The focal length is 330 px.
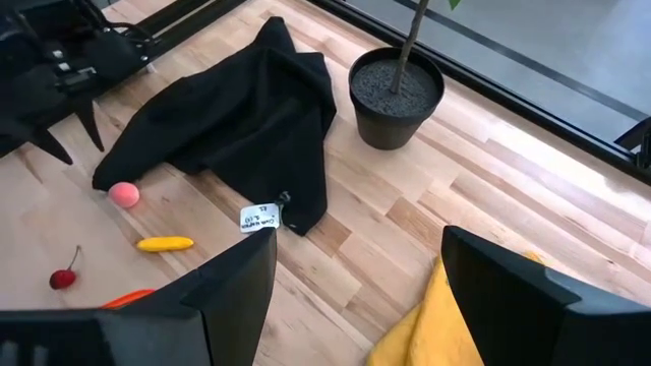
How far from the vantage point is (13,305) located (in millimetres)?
374

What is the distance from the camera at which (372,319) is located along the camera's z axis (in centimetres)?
37.5

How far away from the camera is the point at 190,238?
0.417 metres

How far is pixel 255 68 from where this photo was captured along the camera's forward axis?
49.1 cm

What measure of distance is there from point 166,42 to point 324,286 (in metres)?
0.500

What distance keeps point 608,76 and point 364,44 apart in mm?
1937

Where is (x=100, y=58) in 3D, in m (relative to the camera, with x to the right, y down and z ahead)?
(-0.220, -0.119, 0.310)

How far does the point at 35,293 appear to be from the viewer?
15.00 inches

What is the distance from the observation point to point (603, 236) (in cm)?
42.6

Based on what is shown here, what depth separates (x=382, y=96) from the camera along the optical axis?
424mm

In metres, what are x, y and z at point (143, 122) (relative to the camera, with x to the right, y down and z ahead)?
(-0.277, -0.090, 0.484)

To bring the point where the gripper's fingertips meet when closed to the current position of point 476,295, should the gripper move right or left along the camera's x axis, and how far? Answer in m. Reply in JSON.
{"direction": "right", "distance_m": 0.027}

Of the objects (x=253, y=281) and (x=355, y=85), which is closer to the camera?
(x=253, y=281)

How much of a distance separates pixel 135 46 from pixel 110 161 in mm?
223

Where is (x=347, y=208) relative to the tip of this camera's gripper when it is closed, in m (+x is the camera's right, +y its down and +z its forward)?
(0.011, 0.015, 0.330)

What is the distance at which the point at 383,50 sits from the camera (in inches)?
17.42

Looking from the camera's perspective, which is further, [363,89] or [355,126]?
[355,126]

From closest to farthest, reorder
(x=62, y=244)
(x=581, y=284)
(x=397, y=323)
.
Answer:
1. (x=581, y=284)
2. (x=397, y=323)
3. (x=62, y=244)

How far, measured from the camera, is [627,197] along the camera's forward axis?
452mm

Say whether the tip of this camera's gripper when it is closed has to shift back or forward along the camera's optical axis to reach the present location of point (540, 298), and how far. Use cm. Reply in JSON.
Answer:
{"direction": "back", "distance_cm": 4.7}

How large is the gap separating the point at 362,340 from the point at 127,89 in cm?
51.7

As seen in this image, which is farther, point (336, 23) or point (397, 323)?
point (336, 23)

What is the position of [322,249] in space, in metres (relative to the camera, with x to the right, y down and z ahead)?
(-0.010, 0.082, 0.413)

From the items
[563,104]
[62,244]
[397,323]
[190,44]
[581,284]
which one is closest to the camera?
[581,284]

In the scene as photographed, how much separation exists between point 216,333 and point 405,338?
336 mm

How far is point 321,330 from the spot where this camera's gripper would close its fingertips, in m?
0.299
